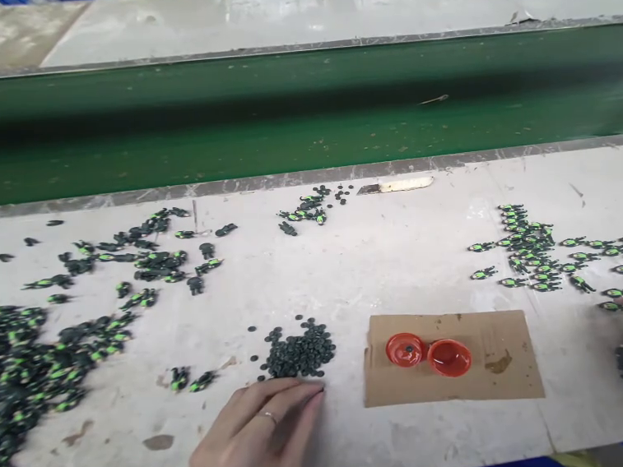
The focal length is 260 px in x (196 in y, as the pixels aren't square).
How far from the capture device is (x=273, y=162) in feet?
1.36

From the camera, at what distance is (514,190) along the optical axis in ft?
0.92

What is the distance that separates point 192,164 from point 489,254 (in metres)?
0.45

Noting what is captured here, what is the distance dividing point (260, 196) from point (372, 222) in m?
0.16

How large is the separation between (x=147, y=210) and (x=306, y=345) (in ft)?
1.03

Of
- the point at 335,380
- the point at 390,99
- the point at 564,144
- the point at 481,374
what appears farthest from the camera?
the point at 390,99

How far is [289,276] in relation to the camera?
31.9 cm

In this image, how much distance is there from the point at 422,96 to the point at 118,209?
51.6cm

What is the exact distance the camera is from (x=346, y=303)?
284 millimetres

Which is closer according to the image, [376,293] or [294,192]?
[376,293]

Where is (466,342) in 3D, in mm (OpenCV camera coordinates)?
(152, 146, 223)

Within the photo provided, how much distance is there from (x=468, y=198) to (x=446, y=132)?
0.17 meters

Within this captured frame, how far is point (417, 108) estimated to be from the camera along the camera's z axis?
0.40m

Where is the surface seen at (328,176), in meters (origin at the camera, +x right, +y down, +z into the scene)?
(0.026, -0.107, 0.370)

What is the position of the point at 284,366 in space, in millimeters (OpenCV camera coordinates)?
(-22, 172, 271)

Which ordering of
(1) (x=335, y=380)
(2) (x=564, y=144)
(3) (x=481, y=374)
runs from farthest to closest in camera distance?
(2) (x=564, y=144) > (1) (x=335, y=380) > (3) (x=481, y=374)

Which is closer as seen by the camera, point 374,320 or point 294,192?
point 374,320

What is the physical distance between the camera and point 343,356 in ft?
0.86

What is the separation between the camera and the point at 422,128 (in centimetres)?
37.5

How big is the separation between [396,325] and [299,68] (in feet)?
2.00

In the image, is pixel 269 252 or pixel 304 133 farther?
pixel 304 133

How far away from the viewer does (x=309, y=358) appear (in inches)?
10.48

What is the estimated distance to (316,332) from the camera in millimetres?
278
